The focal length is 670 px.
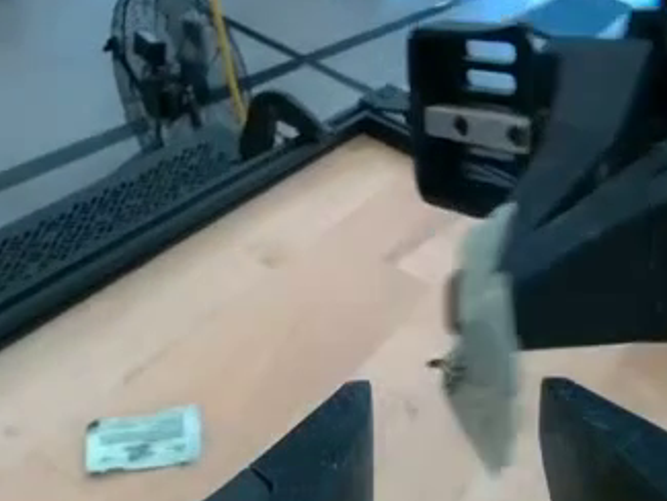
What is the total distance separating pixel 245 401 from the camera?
37.6 centimetres

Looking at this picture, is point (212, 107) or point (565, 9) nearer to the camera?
point (212, 107)

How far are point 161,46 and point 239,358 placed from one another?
53.37 inches

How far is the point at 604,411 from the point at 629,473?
17 millimetres

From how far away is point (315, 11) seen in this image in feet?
10.584

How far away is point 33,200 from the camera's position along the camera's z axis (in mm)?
1778

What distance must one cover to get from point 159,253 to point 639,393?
344 mm

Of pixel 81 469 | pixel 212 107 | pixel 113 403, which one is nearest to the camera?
pixel 81 469

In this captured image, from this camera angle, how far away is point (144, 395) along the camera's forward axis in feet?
1.207

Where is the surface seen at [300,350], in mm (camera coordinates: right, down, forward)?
(-20, 62, 416)

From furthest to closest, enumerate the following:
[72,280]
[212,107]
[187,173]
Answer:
1. [212,107]
2. [187,173]
3. [72,280]

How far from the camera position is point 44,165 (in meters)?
1.899

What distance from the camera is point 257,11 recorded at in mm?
3076

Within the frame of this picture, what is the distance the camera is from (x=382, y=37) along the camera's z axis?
316.2 cm

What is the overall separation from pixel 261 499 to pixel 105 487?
28.9 centimetres

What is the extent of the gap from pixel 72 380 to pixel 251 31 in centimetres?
273.8

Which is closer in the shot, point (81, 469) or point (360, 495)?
point (360, 495)

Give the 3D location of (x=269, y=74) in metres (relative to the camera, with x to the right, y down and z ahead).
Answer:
(-0.238, -0.673, 2.623)

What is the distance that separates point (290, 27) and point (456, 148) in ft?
9.764

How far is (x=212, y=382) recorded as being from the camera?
383 millimetres

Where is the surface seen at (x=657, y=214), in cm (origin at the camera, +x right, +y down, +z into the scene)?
(5.6, -0.6, 11.1)

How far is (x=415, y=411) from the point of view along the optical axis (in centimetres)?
39.4

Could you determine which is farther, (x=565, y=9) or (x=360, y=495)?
(x=565, y=9)
